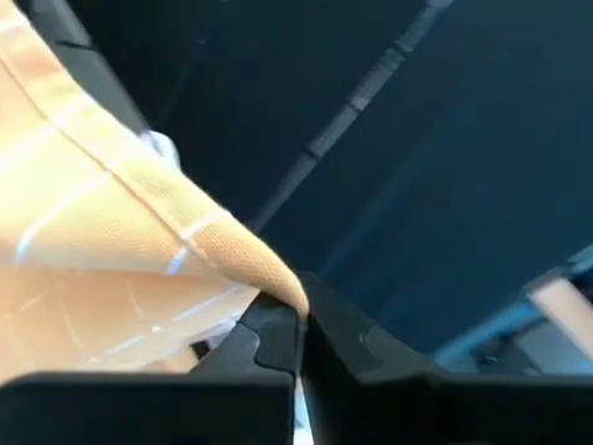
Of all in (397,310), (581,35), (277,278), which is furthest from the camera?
(397,310)

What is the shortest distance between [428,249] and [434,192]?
0.18 m

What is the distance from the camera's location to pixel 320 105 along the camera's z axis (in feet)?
4.65

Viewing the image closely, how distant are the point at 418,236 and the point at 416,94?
1.474 ft

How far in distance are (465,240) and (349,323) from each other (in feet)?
4.31

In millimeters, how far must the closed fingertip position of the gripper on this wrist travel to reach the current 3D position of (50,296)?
107

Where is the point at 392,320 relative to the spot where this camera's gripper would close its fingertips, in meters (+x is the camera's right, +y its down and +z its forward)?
(0.327, 0.320, 1.310)

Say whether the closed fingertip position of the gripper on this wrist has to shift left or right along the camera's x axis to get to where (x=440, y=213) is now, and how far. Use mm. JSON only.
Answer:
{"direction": "right", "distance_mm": 446}

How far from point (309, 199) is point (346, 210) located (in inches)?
5.86

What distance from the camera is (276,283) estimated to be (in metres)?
0.09

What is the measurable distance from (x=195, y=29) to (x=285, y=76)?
0.46 m

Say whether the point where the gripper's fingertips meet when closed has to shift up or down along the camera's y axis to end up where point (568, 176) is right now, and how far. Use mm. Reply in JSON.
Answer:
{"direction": "up", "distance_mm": 145}

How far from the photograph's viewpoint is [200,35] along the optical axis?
5.199ft

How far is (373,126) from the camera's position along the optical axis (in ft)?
4.47

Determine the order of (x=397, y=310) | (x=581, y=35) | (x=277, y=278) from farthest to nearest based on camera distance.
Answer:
(x=397, y=310), (x=581, y=35), (x=277, y=278)

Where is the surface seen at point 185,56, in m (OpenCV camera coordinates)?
(-0.464, -0.697, 1.642)

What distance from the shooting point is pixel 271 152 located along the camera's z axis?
1.53 m

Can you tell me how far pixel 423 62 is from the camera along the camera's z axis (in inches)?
50.43

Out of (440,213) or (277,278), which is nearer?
(277,278)

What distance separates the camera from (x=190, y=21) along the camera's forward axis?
5.164ft

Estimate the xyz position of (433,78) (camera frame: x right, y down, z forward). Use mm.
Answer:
(416, -443, 1275)

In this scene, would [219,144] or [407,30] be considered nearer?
[407,30]

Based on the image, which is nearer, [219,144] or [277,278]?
[277,278]

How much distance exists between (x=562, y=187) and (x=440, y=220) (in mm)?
325

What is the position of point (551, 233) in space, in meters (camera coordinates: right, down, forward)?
(0.718, 0.030, 1.202)

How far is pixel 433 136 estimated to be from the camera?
4.228 feet

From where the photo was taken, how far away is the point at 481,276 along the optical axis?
1290mm
